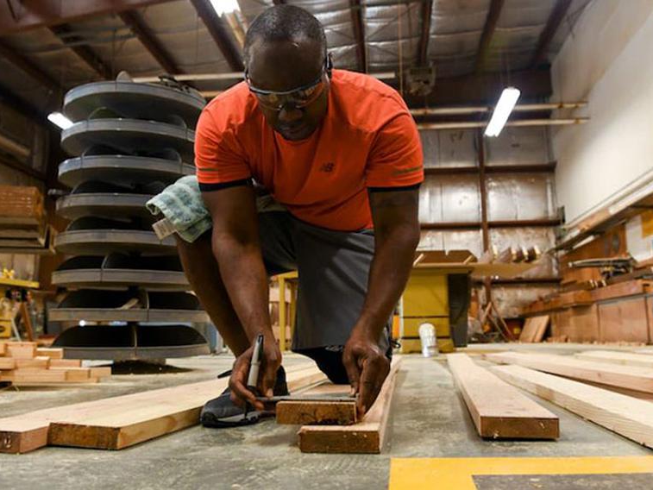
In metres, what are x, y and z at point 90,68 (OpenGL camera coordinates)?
(-4.48, 3.35, -10.17)

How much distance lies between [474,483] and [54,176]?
13.0m

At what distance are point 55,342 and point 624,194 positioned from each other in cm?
821

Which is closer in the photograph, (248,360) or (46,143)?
(248,360)

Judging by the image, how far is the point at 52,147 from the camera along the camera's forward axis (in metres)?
12.3

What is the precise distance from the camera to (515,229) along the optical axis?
11.5 meters

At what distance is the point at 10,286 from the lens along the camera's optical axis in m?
8.35

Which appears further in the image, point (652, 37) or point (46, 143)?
point (46, 143)

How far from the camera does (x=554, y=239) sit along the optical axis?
11308 millimetres

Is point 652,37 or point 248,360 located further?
point 652,37

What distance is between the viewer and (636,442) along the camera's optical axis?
3.70 feet

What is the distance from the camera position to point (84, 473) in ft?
3.09

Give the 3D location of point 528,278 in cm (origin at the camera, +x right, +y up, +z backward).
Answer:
(424, -70, -1110)

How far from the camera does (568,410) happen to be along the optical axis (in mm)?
1570

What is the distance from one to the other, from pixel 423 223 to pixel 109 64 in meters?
7.09

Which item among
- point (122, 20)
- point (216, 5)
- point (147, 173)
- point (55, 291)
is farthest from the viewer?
point (55, 291)

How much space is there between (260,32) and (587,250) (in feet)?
32.4

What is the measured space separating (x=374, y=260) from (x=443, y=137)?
1121 centimetres

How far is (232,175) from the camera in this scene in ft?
5.08

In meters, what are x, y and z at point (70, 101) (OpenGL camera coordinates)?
(-1.61, 0.90, -3.36)

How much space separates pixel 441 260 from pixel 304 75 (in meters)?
4.21

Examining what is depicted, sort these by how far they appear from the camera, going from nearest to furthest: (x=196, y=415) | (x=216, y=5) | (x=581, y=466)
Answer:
1. (x=581, y=466)
2. (x=196, y=415)
3. (x=216, y=5)

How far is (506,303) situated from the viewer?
11.2 metres
